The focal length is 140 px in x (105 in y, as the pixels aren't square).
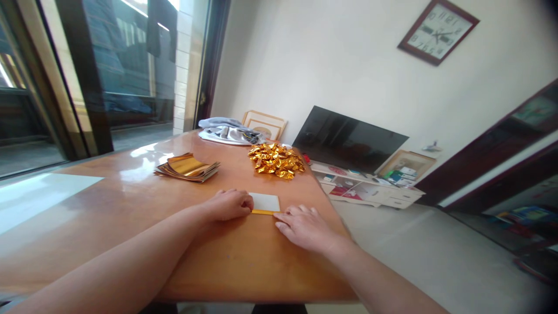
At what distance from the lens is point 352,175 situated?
69.80 inches

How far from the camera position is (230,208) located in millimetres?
298

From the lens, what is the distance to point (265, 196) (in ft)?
1.509

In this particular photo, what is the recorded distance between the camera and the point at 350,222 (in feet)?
5.853

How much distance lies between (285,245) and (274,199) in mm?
170

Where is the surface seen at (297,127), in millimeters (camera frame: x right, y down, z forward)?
(303, -795, 2458)

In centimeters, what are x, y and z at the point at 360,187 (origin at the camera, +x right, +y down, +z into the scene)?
(108.9, 47.0, 188.2)

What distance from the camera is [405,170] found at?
6.708 feet

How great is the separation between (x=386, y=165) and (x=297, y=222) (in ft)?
7.762

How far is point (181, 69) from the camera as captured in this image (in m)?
1.105

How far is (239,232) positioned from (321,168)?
1.485 m

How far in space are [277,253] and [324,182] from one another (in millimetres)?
1428

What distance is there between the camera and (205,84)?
46.00 inches

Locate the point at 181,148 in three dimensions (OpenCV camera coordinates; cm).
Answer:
(-113.0, -18.9, 158.5)

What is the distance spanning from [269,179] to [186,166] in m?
0.316

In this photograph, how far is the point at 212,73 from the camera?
115.2cm

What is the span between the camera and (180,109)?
4.288 feet
